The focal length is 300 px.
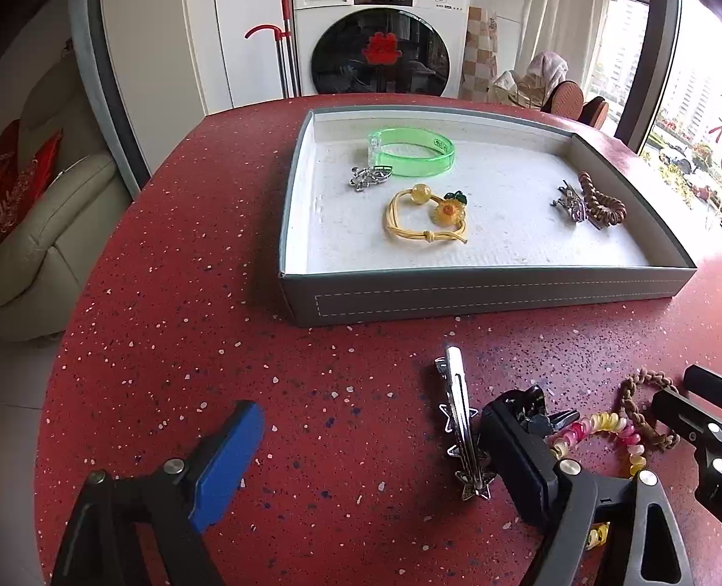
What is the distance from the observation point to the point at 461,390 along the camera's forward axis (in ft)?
0.36

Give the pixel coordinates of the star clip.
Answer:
(461, 418)

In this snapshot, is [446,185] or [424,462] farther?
[446,185]

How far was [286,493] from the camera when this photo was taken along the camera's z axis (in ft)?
0.32

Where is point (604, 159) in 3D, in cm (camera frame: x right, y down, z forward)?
(24.6, -14.6, 21.6)

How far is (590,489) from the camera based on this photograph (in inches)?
1.91

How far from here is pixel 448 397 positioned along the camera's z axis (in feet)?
0.39

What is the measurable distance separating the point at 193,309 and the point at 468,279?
0.14 meters

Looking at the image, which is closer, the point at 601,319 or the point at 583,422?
the point at 583,422

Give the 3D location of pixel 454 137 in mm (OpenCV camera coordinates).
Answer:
(91, -158, 267)

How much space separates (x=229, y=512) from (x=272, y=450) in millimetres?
34

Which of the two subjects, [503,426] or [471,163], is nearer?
[503,426]

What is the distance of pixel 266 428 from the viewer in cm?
11.4

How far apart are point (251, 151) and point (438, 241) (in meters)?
0.22

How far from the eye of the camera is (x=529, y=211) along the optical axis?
19.5 cm

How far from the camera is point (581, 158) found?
24.8cm

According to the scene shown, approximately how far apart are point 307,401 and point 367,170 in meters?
0.17

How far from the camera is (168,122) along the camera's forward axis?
26.61 inches
